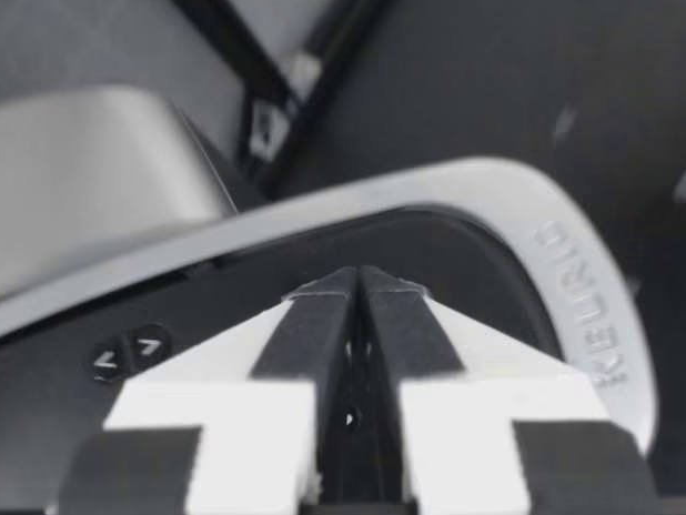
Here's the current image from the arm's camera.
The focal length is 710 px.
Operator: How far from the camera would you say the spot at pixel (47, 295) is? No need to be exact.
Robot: 19 centimeters.
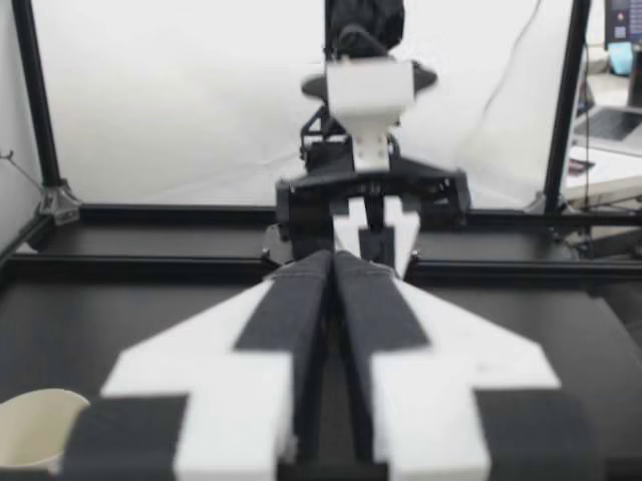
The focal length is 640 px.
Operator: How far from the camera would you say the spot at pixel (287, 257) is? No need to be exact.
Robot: 76 centimeters.
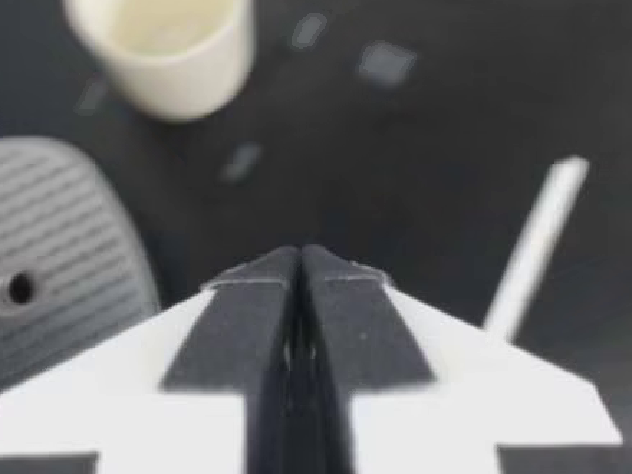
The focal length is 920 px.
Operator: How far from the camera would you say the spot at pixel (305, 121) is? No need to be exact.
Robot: 47 centimeters.
